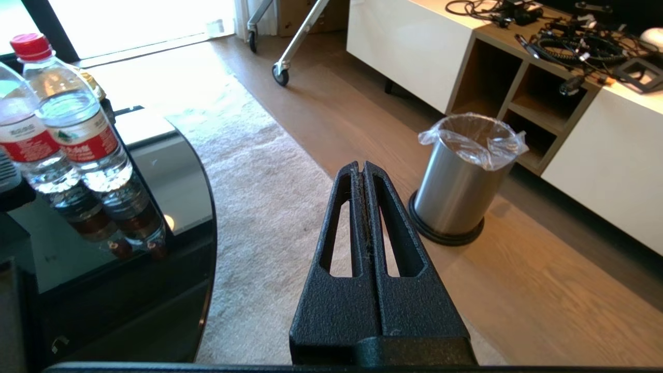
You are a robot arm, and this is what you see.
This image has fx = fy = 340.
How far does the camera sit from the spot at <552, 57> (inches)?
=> 33.4 inches
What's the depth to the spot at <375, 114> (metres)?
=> 1.427 metres
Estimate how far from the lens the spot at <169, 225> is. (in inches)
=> 17.7 inches
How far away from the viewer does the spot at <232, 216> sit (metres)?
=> 1.017 metres
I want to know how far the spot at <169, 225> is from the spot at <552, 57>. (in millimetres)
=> 956 millimetres
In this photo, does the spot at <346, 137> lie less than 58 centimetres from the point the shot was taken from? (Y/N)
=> N
